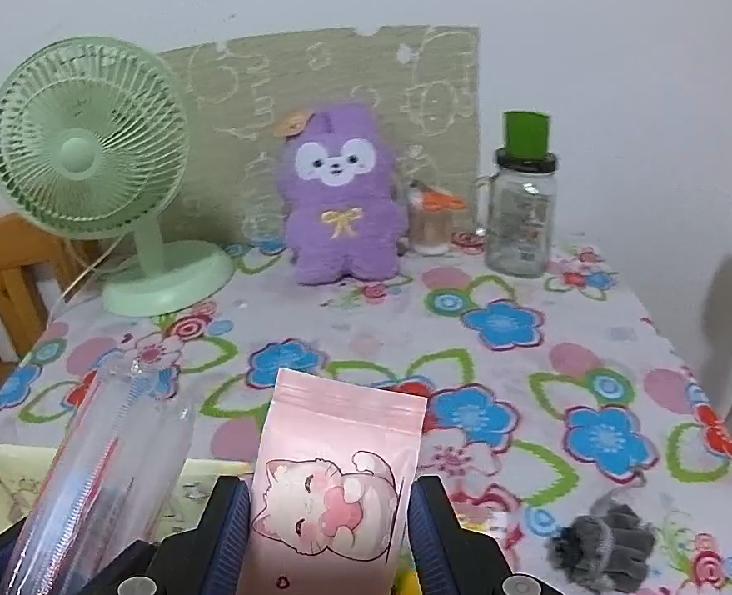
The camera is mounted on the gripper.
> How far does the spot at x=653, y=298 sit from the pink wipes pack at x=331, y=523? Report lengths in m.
Around 0.837 m, point to point.
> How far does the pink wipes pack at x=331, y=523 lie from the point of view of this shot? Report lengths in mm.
Close to 115 mm.
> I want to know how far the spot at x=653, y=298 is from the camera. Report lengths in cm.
About 78.3 cm.
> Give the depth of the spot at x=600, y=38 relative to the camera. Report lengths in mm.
Its depth is about 584 mm.
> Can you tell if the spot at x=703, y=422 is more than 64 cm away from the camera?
no
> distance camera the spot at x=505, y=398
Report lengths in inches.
It's roughly 16.4 in from the lens.
